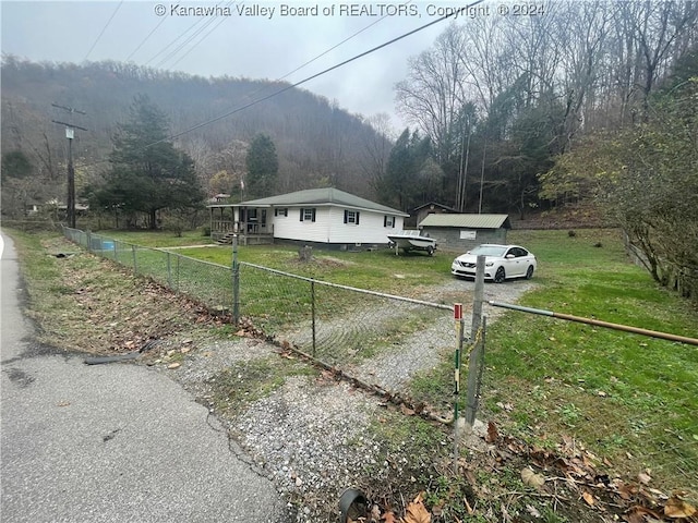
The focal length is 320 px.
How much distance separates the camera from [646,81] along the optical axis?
29500 mm

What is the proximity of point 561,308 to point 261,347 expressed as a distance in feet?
24.9

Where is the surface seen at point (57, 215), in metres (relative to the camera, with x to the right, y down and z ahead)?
(-28.96, -4.60, 32.09)

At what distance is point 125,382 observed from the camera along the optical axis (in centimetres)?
385

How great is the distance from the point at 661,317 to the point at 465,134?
120ft

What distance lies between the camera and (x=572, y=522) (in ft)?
6.82

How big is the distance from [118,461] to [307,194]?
21.7 metres

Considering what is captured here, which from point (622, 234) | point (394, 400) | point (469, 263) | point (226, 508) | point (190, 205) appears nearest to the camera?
point (226, 508)

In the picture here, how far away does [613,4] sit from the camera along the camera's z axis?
29.8 meters

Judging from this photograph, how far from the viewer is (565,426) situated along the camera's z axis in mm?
3250

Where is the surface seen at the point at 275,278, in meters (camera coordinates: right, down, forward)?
(-2.10, 0.48, 9.23)

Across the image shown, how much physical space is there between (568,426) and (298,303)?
17.7 feet

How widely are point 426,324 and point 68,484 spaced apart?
5628 mm

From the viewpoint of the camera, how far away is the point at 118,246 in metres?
11.8

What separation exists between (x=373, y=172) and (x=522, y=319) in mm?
42837

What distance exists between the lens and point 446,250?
83.6ft

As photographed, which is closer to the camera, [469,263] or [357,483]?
[357,483]

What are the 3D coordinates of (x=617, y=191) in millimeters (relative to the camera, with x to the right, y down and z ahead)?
(7296, -1909, 8773)

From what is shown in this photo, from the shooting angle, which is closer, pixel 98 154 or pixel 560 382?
pixel 560 382

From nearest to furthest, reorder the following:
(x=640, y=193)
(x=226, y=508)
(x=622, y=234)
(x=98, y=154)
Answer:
(x=226, y=508) → (x=640, y=193) → (x=622, y=234) → (x=98, y=154)

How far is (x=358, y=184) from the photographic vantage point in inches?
1914

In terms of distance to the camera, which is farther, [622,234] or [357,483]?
[622,234]

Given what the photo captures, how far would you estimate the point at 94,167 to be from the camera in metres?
39.3
